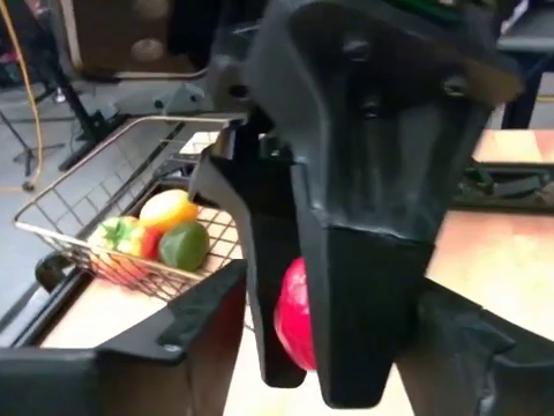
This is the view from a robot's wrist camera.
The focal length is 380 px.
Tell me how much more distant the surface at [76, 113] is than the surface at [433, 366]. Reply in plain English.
Something like 262.0cm.
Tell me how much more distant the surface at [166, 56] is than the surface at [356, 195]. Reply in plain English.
Something like 5.1cm.
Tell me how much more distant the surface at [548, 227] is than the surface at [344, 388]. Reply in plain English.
Something like 31.0cm.
